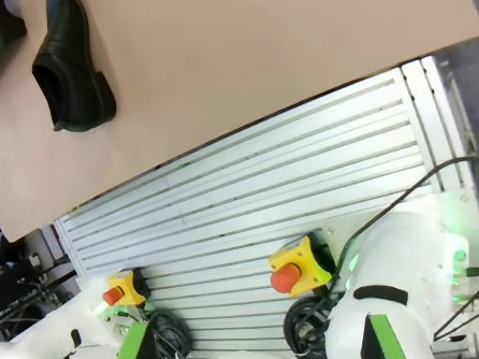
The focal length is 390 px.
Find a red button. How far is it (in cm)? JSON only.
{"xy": [282, 278], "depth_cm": 58.2}
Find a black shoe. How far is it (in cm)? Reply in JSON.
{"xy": [77, 92], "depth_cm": 49.3}
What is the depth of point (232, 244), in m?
0.74
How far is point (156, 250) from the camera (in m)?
0.86
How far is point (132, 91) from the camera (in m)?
0.53
